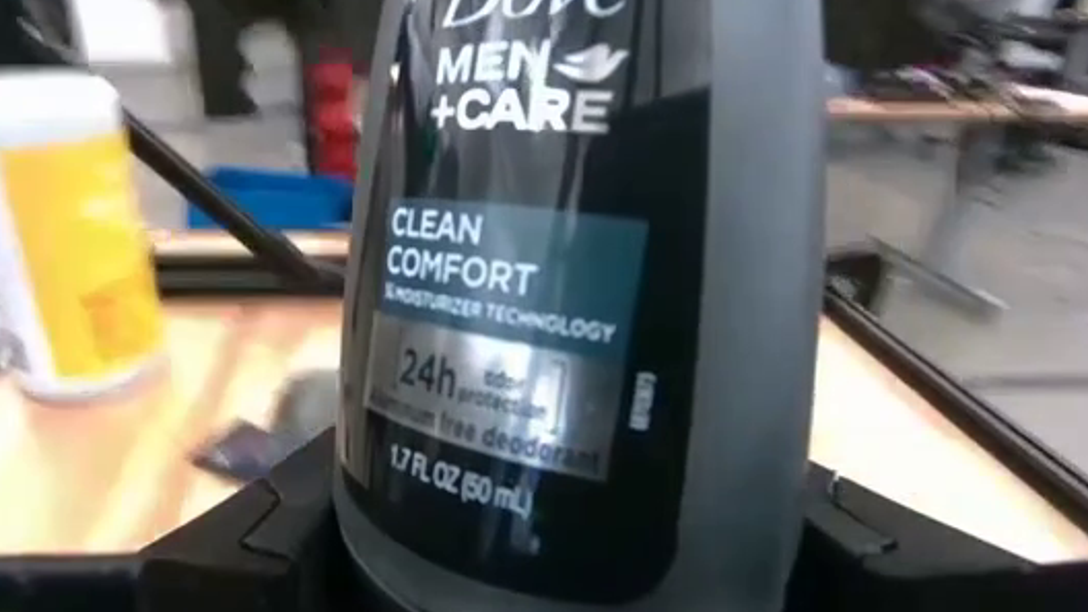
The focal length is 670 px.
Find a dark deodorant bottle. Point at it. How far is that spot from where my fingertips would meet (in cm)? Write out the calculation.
Where the fingertips would meet: at (520, 419), depth: about 10.9 cm
Dark deodorant bottle: at (586, 258), depth: about 5.8 cm
Forward = object depth - fingertip depth = 5.8 - 10.9 = -5.1 cm
Right of the fingertips: about 0.1 cm
Down from the fingertips: about -2.3 cm
Distance = sqrt(forward^2 + right^2 + down^2) = sqrt((-5.1)^2 + 0.1^2 + (-2.3)^2) = 5.6 cm
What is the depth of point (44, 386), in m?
0.475
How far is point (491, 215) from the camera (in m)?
0.061
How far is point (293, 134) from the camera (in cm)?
287.6
